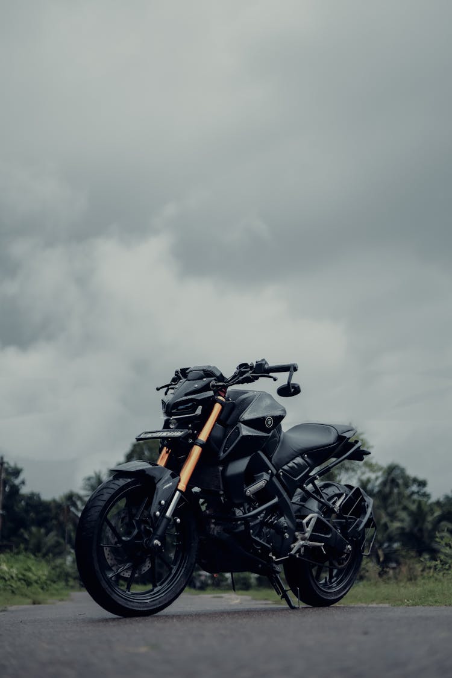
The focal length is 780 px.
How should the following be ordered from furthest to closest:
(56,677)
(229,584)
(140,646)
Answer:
(229,584), (140,646), (56,677)

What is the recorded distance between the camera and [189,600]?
14672mm

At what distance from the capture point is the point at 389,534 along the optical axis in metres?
48.5

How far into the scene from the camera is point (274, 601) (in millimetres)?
12938

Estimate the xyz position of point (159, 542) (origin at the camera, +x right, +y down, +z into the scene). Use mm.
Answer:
(-443, 1350, 5180)

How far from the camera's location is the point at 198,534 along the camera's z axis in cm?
582

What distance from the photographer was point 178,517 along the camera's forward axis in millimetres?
5613

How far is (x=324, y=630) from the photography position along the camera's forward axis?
369cm

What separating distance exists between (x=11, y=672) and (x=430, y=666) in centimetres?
149

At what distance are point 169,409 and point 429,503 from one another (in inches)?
2018

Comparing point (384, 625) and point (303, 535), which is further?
point (303, 535)

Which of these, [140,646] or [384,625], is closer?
[140,646]

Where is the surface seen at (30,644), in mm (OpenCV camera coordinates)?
(-894, 1397, 3562)

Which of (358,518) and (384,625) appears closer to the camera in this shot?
(384,625)

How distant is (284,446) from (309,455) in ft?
1.09

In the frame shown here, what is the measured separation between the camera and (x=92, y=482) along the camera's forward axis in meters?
60.7

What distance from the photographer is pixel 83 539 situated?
202 inches

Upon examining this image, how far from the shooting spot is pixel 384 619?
436 centimetres

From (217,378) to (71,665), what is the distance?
3.34 meters

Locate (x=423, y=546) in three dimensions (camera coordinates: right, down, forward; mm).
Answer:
(11920, 12520, 47062)

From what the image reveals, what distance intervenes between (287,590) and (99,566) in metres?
1.84

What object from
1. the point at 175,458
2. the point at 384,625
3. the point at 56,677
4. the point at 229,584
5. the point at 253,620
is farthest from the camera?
the point at 229,584

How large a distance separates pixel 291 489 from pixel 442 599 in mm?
2426
